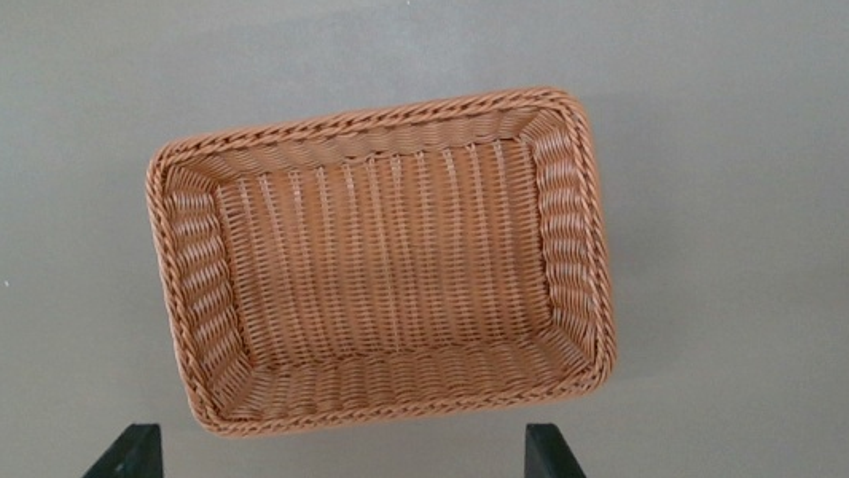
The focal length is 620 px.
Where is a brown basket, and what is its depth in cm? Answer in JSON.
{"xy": [395, 262], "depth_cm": 53.4}
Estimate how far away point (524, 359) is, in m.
0.514
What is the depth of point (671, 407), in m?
0.546
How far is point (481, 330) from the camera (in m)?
0.538
